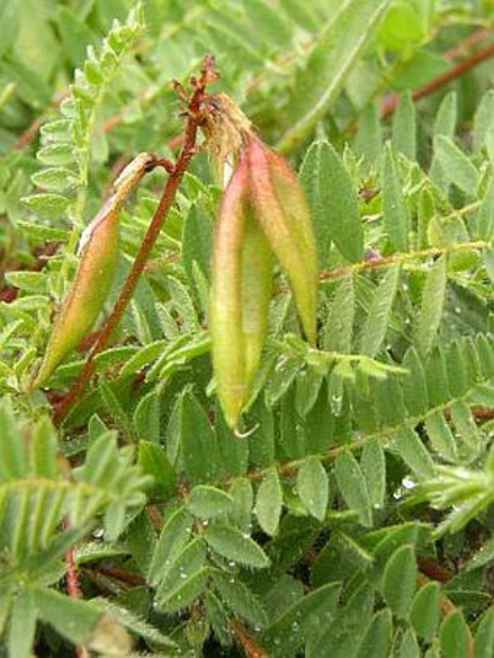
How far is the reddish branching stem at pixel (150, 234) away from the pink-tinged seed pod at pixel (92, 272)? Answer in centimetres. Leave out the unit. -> 0.7
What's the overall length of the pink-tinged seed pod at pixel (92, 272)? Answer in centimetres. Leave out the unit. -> 2.4
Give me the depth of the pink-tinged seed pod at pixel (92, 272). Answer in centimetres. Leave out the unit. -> 18.7
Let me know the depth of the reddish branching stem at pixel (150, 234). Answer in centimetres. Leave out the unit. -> 18.6
